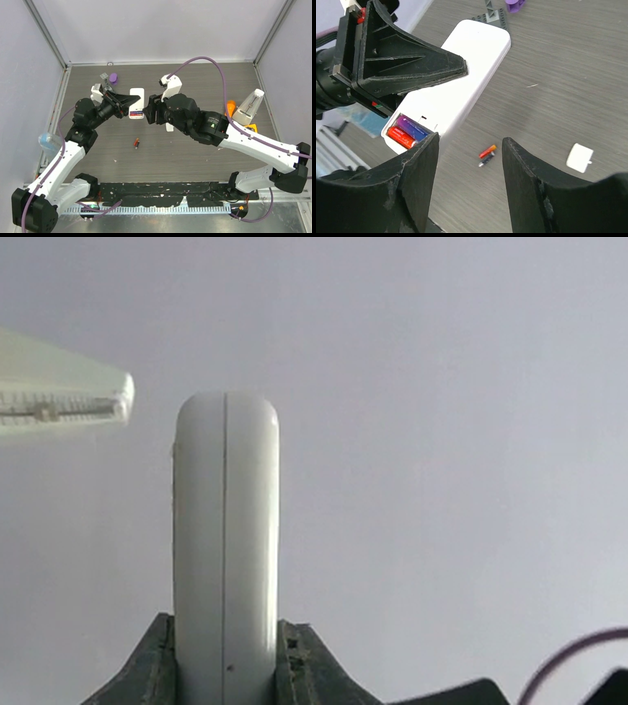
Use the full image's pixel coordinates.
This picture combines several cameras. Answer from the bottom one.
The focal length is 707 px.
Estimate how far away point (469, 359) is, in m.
0.83
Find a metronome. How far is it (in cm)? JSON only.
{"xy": [33, 396], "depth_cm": 61.7}
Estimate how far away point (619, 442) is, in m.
0.84
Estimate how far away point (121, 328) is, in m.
0.82
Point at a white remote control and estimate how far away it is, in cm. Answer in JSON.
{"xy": [226, 510], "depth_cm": 10.8}
